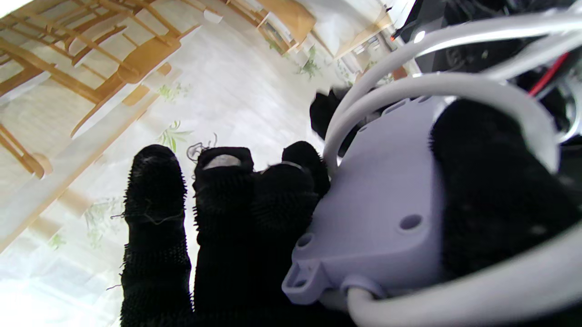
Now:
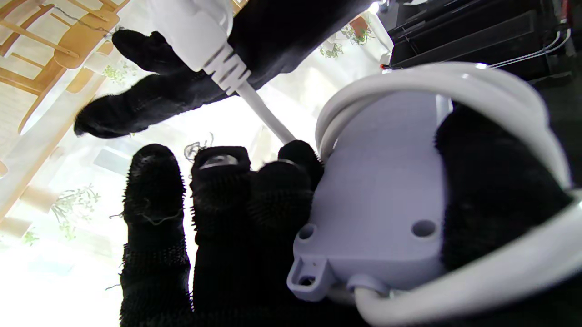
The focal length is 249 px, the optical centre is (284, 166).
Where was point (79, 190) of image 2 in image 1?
[114, 199]
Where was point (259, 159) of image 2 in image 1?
hidden
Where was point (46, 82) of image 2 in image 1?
[105, 93]
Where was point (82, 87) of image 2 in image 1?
[137, 102]
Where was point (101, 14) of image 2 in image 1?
[166, 39]
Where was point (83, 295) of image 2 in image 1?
[94, 310]
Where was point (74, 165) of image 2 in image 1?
[114, 173]
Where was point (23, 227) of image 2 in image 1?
[54, 228]
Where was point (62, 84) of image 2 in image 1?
[119, 96]
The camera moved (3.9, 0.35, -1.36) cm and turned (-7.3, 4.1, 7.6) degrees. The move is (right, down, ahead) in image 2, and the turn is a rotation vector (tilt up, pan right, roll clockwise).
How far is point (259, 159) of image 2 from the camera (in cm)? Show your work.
Same point in image 1: hidden, so can't triangulate
Estimated depth ~ 67.7 cm
